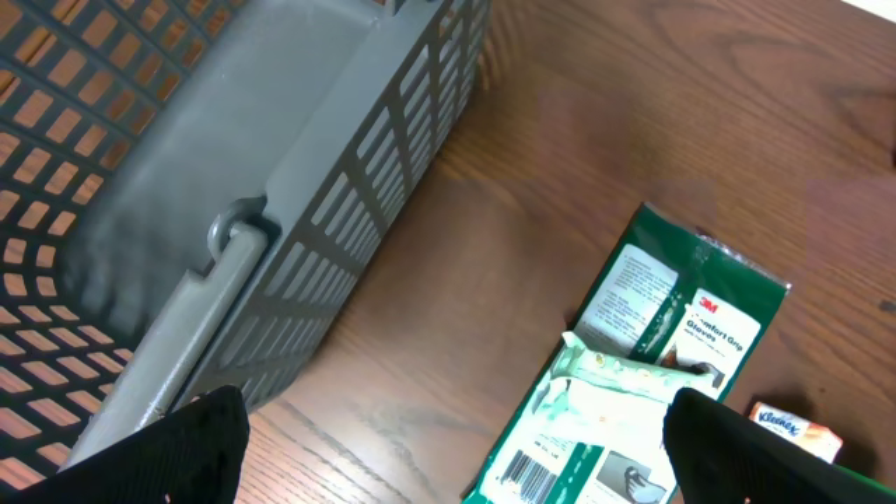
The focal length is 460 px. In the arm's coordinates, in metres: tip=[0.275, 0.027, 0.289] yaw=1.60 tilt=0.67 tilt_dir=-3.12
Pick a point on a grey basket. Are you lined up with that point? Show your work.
Grey basket: at (280, 182)
Going straight down, the gripper lands at: (448, 368)
Gap right in the image ≈ -0.052 m
Gap up in the image ≈ 0.064 m
Image right, in the arm's axes = (cos(yaw), sin(yaw)) = (cos(1.60), sin(1.60)) = (-0.029, 1.000)
Image up, in the arm's axes = (-sin(yaw), cos(yaw)) = (-1.000, -0.029)
Move = gap right × image right + gap up × image up = -0.052 × (-0.029, 1.000) + 0.064 × (-1.000, -0.029) = (-0.062, -0.054) m
Goal = tip + move = (0.275, 0.027) + (-0.062, -0.054) = (0.213, -0.027) m
Length of the move = √((-0.062)² + (-0.054)²) = 0.082 m
Lined up (within 0.02 m)? 0.082 ≥ 0.02, so no
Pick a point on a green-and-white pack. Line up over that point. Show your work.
Green-and-white pack: at (658, 349)
Going straight down, the gripper lands at: (448, 368)
Gap right in the image ≈ 0.173 m
Gap up in the image ≈ 0.017 m
Image right, in the arm's axes = (cos(yaw), sin(yaw)) = (cos(1.60), sin(1.60)) = (-0.029, 1.000)
Image up, in the arm's axes = (-sin(yaw), cos(yaw)) = (-1.000, -0.029)
Move = gap right × image right + gap up × image up = 0.173 × (-0.029, 1.000) + 0.017 × (-1.000, -0.029) = (-0.022, 0.173) m
Goal = tip + move = (0.275, 0.027) + (-0.022, 0.173) = (0.253, 0.200) m
Length of the move = √((-0.022)² + 0.173²) = 0.174 m
Lined up before moving (within 0.02 m)? 0.174 ≥ 0.02, so no
